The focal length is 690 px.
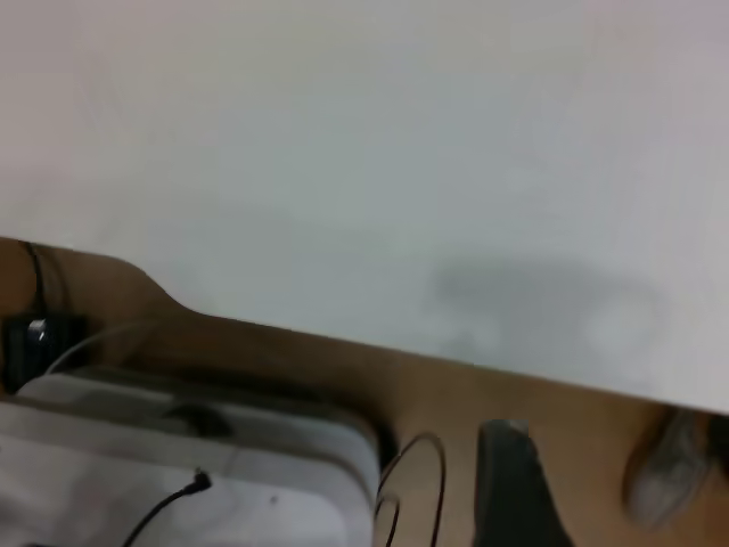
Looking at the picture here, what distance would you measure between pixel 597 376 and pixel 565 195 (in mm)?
115

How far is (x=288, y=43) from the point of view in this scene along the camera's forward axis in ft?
1.43

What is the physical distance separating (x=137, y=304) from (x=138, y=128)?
0.63 m

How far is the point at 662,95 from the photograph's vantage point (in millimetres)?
426

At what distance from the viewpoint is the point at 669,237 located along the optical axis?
0.43 meters

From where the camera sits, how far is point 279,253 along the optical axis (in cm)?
44.4

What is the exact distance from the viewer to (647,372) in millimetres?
435

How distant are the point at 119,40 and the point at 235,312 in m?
0.19

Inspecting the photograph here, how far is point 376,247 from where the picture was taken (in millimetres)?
441

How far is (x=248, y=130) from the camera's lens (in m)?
0.44

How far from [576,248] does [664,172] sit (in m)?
0.07

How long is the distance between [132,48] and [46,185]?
0.10 metres

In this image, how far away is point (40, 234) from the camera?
1.483 feet

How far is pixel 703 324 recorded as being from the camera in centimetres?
43.2

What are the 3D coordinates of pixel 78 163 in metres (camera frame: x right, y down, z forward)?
(-0.180, -0.075, 0.448)

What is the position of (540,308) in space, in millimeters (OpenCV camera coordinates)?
(114, 18, 437)

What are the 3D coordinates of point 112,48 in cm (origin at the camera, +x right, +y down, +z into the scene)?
(-15.6, -14.6, 44.2)

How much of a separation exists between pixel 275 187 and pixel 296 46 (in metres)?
0.09
